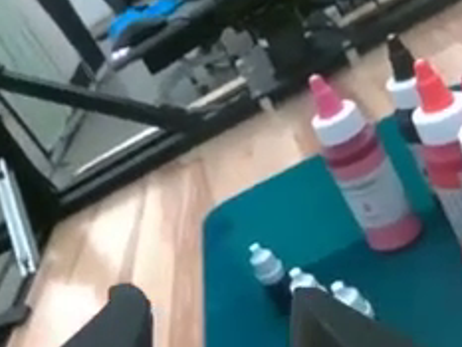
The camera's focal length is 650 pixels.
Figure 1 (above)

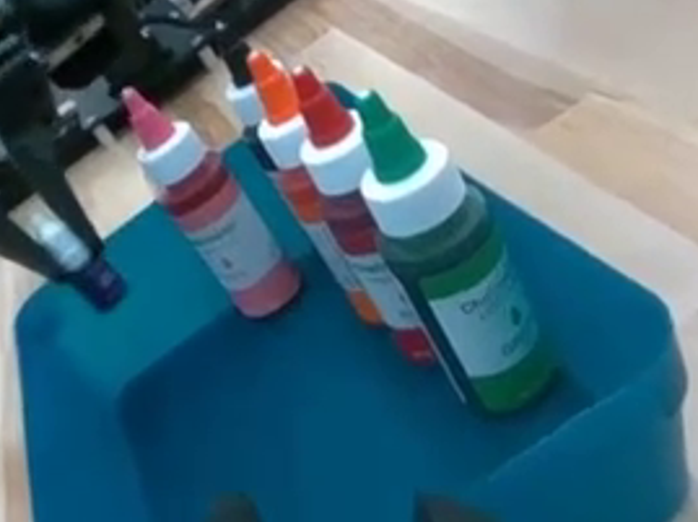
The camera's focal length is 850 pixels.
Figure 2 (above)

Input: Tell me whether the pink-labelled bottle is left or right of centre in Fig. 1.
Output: Right.
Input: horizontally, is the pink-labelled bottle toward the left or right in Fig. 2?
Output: Left.
